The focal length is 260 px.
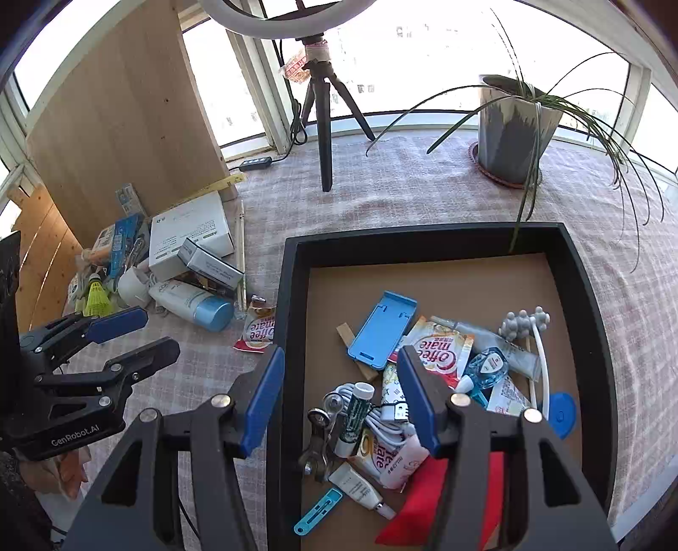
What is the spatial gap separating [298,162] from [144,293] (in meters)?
0.32

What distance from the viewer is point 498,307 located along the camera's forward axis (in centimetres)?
23.1

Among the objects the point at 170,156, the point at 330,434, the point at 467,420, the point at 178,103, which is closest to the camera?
the point at 467,420

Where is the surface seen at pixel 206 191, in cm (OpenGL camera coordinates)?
(-21.3, 14.5, -35.9)

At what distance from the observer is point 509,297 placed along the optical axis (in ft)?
0.77

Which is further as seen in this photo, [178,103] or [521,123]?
[178,103]

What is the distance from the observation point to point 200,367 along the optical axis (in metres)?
0.26

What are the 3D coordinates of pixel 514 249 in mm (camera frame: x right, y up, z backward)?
(198, 37, -248)

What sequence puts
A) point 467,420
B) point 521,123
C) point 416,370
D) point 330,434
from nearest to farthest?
point 467,420, point 416,370, point 330,434, point 521,123

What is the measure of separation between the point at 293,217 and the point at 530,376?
334mm

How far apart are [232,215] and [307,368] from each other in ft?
0.87

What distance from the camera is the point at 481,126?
0.919 ft

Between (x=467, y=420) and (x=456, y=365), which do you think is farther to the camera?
(x=456, y=365)

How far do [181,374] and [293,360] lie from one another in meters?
0.16

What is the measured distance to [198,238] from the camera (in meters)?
0.30

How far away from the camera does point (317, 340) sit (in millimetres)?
249

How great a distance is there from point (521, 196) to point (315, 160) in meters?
0.33

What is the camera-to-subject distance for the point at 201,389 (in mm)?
242

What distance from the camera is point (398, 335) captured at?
8.75 inches

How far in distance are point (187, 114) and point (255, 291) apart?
0.927 feet

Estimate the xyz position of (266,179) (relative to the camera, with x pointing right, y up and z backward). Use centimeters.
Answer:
(-12.3, 17.1, -40.0)

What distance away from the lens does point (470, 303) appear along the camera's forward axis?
24.0cm
